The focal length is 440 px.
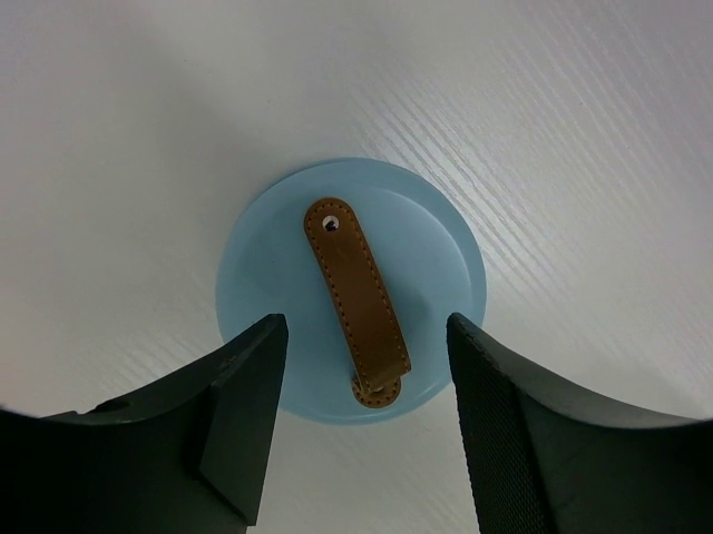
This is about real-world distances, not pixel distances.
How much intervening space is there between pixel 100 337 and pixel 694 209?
0.26 meters

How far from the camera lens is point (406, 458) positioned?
19.9cm

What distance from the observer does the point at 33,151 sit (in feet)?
0.54

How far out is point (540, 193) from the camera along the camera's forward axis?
0.18 metres

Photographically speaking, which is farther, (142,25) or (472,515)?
(472,515)

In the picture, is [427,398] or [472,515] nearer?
[427,398]

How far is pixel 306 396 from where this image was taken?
173 millimetres

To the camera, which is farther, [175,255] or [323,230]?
[175,255]

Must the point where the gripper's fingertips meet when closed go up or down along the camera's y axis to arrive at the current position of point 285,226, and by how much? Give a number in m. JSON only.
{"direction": "up", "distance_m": 0.034}

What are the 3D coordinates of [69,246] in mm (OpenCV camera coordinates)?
(-116, -8, 171)

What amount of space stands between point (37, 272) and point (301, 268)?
108 millimetres

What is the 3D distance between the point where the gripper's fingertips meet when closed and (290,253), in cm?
3.8

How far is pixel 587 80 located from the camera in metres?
0.17

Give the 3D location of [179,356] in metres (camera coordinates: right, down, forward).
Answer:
(-0.077, 0.037, 0.182)

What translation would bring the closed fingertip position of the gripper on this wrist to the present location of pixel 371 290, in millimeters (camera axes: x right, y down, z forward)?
(2, -11, 5)

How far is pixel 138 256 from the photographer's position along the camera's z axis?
0.568 ft

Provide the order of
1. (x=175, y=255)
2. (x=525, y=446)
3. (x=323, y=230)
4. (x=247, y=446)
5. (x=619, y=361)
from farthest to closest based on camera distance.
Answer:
(x=619, y=361), (x=175, y=255), (x=323, y=230), (x=247, y=446), (x=525, y=446)

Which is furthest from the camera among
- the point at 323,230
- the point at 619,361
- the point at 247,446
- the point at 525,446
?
the point at 619,361

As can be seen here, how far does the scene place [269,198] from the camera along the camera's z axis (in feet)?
0.53

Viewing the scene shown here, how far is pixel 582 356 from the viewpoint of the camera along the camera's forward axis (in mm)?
196

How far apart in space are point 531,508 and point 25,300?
0.20 meters

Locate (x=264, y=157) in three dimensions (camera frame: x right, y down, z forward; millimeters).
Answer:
(-38, -43, 169)

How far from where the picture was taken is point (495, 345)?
11.2cm

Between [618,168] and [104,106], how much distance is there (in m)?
0.20

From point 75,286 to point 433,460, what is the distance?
0.17m

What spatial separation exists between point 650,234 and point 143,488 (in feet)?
0.67

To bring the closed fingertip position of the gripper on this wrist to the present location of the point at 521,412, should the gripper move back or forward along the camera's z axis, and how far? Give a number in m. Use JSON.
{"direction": "back", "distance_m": 0.073}
